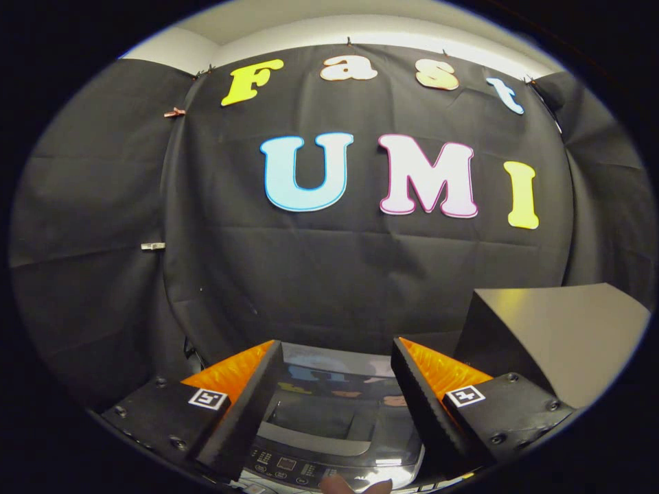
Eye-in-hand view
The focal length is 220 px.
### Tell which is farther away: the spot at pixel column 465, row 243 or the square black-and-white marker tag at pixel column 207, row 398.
The spot at pixel column 465, row 243 is further away.

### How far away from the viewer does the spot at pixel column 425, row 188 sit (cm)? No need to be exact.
It's roughly 68 cm from the lens.

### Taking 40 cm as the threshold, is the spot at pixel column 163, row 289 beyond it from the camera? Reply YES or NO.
YES

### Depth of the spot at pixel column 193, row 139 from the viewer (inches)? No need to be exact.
30 in or so.

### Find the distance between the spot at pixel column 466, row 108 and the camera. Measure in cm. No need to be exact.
Around 61 cm.

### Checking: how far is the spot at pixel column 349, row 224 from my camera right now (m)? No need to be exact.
I'd say 0.71 m.

